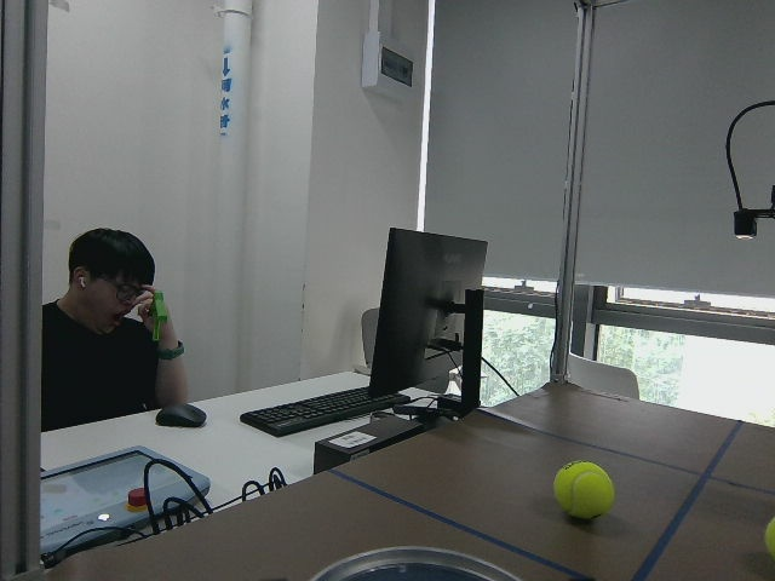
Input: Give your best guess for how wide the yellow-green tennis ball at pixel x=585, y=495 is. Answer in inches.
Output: About 2.6 in, judging by the image.
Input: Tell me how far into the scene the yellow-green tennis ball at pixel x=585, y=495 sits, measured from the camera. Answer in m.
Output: Somewhere near 0.652 m.
